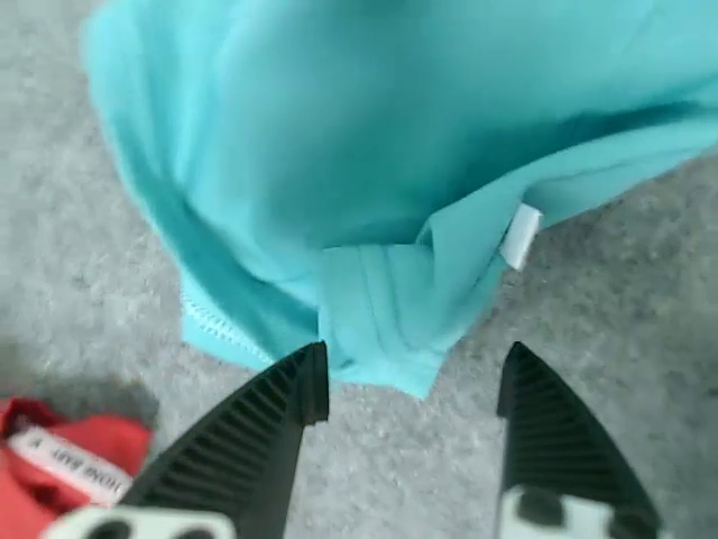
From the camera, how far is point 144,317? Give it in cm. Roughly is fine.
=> Maybe 19 cm.
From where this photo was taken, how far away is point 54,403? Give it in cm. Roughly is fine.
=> That's 21 cm.
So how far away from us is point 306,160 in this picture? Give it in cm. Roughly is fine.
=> Close to 16 cm.
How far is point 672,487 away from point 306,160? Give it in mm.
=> 162 mm or so.
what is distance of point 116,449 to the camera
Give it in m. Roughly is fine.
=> 0.18 m.
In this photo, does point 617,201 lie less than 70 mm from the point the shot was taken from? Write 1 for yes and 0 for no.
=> 0
